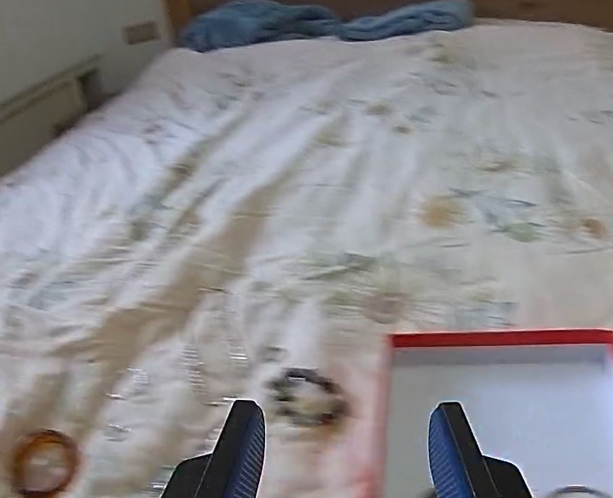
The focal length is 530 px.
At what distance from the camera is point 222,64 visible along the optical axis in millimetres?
1538

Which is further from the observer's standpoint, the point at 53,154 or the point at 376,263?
the point at 53,154

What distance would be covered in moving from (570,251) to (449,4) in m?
1.182

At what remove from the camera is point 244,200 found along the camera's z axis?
0.745 meters

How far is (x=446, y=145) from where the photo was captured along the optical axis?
87.4cm

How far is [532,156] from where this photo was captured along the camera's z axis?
804 millimetres

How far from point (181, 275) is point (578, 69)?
1163mm

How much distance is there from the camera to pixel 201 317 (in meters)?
0.578

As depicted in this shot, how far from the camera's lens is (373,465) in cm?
38.5

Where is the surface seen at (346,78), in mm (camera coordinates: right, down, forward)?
(96, -427, 1270)

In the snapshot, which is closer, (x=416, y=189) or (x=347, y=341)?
(x=347, y=341)

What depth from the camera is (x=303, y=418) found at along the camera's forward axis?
0.433 m

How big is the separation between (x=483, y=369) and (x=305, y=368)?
0.534ft

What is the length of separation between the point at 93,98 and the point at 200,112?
1255mm

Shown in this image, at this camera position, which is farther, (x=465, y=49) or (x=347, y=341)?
(x=465, y=49)

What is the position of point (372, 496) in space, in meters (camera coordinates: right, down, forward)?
(0.047, 0.185, 0.361)

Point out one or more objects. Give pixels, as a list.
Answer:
- amber bangle (46, 461)
- dark beaded bracelet (310, 393)

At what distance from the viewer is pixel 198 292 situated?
0.611 m
